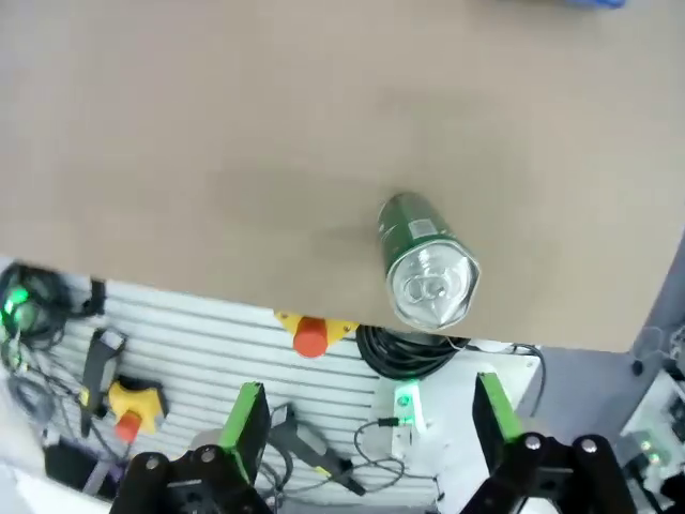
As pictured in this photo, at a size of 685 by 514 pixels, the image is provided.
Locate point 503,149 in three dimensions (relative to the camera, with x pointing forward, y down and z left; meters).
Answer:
(0.281, -0.096, -0.138)

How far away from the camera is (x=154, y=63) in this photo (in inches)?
10.97

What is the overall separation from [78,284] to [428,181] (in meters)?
0.471

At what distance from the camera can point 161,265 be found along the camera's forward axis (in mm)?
361

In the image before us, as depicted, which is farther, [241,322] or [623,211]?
[241,322]

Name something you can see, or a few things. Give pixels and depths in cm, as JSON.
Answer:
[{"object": "red stop button", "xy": [309, 337], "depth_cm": 36.8}]

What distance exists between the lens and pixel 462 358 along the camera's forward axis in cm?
47.4

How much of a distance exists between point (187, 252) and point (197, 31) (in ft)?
0.658

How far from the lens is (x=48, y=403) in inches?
21.98

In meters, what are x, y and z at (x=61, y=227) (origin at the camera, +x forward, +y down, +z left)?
(0.356, -0.045, 0.298)

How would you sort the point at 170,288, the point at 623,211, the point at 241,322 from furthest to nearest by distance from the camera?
the point at 241,322 → the point at 170,288 → the point at 623,211

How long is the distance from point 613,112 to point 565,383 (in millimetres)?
1758

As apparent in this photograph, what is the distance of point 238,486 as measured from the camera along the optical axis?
0.278 ft

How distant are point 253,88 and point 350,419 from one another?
1.518 feet

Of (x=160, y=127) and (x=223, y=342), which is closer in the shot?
(x=160, y=127)

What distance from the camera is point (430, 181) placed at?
11.82 inches

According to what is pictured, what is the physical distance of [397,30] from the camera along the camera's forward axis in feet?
0.828

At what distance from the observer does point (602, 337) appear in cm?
34.5
